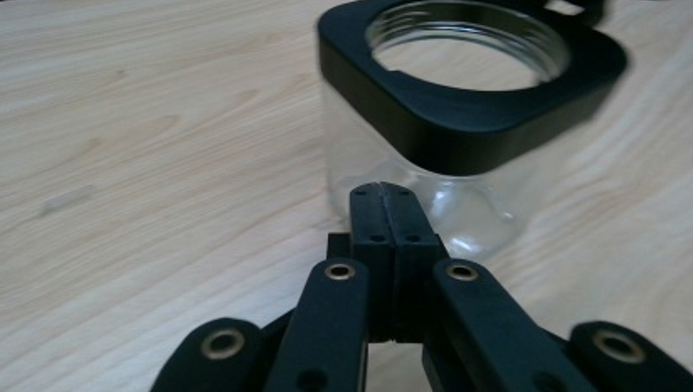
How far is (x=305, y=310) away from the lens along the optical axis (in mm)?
63

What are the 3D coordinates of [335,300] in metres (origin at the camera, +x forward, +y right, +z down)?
(0.066, -0.002, 0.019)

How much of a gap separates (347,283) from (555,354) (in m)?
0.036

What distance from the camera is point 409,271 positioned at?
8.5 centimetres

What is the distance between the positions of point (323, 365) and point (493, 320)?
1.15 inches

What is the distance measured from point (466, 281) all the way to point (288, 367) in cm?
3.9

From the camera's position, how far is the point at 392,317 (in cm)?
8.7

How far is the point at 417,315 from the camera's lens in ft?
0.285

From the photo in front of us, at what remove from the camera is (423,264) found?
0.085 meters

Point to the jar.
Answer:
[433,152]

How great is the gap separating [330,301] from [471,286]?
0.090 ft

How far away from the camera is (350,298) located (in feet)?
0.219

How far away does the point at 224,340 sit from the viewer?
0.195 feet

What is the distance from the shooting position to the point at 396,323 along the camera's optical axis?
0.286 ft

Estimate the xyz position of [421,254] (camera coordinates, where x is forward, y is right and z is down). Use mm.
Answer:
(84, 17, 14)
